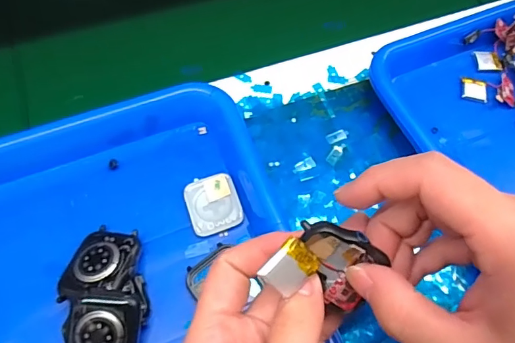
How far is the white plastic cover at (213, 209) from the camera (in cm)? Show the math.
Opposite edges: (204, 177), (220, 232)
True span ≈ 3.9 cm
Span in the image = √((220 − 204)² + (232 − 177)²) = 57 px
Focal length ≈ 450 px
Distance from the camera = focal length × true span ÷ span in the image = 450 × 3.9 ÷ 57 = 30.8 cm
